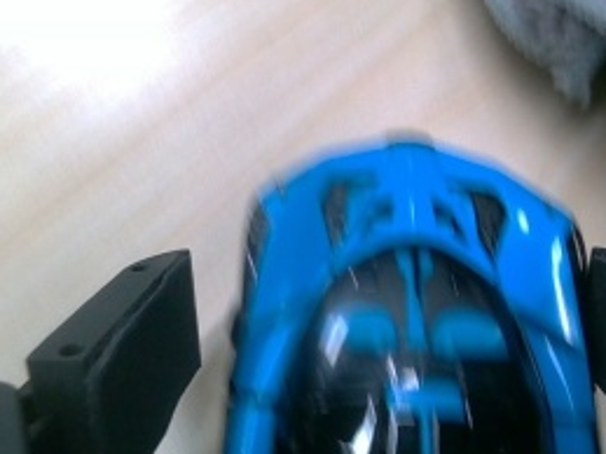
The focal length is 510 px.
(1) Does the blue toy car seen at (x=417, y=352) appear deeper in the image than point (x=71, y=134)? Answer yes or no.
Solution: No
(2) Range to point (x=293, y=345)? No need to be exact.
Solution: About 8 cm
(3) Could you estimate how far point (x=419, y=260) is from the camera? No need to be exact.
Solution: About 8 cm
